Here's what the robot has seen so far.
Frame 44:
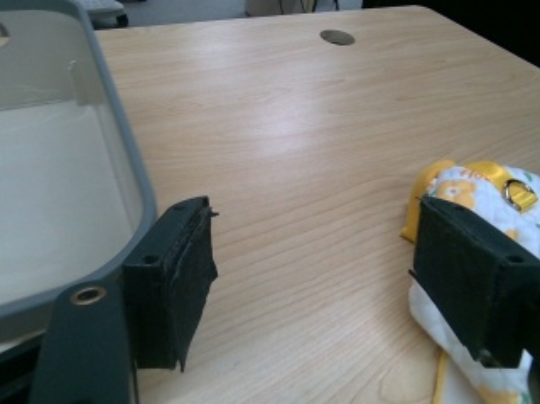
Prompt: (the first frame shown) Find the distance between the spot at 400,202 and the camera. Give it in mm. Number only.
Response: 289

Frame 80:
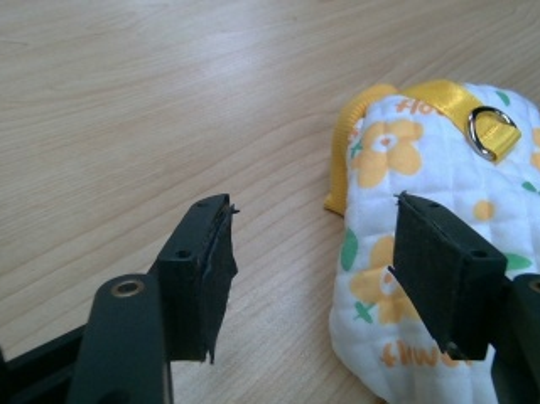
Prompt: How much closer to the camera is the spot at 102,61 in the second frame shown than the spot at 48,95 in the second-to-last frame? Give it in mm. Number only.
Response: 85

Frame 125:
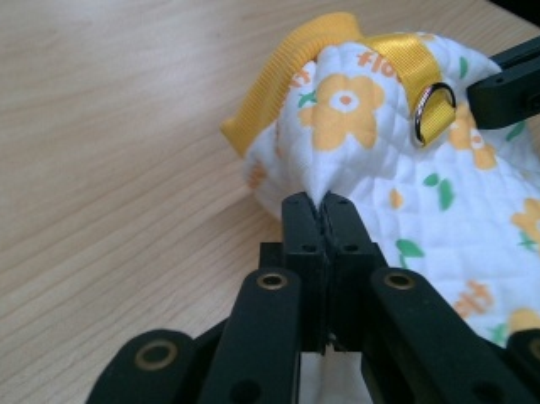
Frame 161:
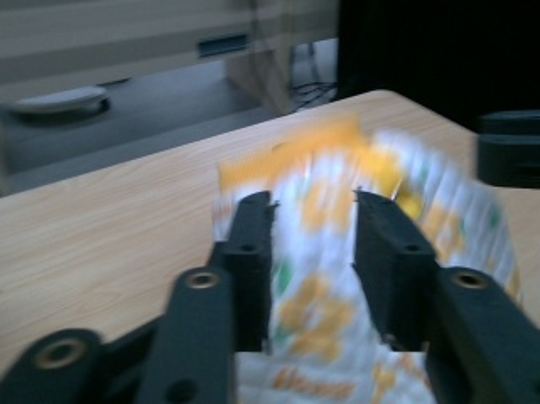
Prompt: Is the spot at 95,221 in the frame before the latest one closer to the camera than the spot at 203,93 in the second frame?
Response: Yes.

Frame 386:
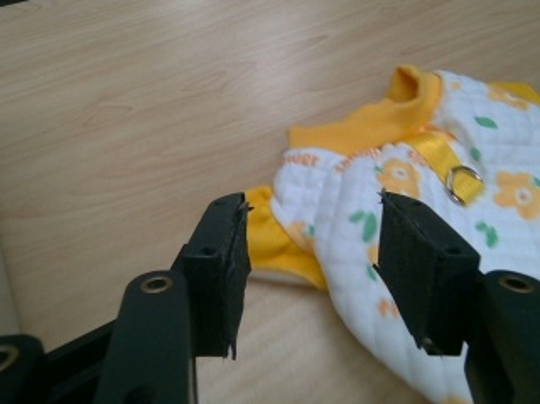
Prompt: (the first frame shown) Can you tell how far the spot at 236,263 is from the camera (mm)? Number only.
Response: 235

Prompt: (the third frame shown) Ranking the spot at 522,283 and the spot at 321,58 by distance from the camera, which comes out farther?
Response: spot at 321,58

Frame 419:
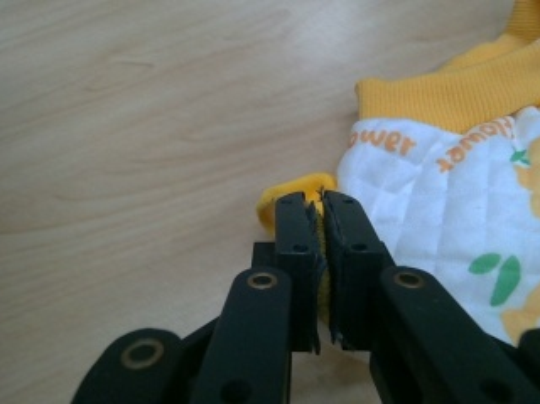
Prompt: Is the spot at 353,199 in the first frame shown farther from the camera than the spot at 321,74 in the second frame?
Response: Yes.

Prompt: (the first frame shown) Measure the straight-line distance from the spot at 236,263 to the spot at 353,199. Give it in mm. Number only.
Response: 109

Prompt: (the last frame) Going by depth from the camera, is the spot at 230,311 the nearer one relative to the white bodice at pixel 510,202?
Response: Yes.

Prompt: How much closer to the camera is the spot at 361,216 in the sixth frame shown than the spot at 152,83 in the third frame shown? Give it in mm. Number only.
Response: 163

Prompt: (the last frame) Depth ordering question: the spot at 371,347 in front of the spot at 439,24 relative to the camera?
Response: Yes.

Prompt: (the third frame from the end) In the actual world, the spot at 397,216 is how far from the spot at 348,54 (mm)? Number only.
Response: 1215

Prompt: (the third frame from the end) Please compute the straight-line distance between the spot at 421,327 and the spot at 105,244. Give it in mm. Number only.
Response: 318

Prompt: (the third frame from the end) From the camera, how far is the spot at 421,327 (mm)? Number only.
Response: 77

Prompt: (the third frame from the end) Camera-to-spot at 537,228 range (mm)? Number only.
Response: 356

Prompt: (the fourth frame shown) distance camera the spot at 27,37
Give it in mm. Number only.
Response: 1141

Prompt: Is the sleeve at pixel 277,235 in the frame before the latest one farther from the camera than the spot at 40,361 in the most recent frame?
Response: Yes.

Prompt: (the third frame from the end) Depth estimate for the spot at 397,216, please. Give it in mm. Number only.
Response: 89

